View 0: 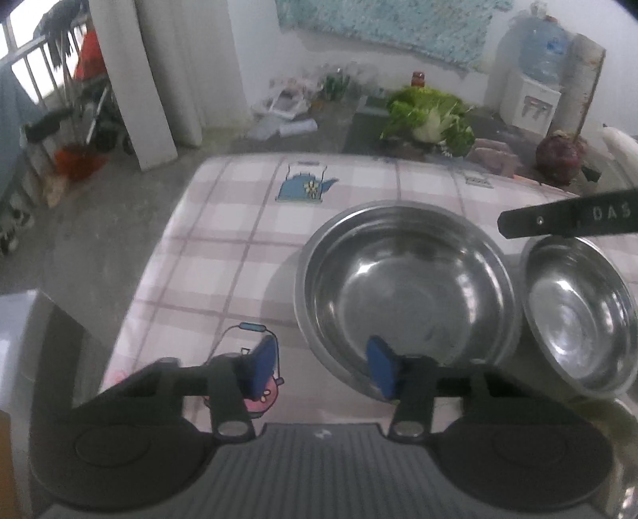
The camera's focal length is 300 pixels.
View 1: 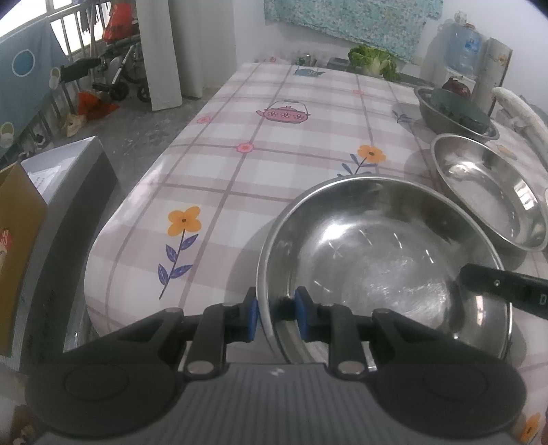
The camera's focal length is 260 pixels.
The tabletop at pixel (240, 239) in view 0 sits 0.29 m from the camera.
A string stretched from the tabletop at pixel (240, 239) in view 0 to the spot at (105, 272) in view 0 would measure 0.95 m.
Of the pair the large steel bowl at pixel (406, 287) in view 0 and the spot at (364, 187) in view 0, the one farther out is the spot at (364, 187) in view 0.
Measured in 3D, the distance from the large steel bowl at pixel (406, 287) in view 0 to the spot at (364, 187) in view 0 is 0.14 m.
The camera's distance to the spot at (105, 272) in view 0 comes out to 0.90 m.
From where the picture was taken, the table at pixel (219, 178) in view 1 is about 0.25 m away.
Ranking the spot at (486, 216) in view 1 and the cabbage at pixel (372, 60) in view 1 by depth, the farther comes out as the cabbage at pixel (372, 60) in view 1.
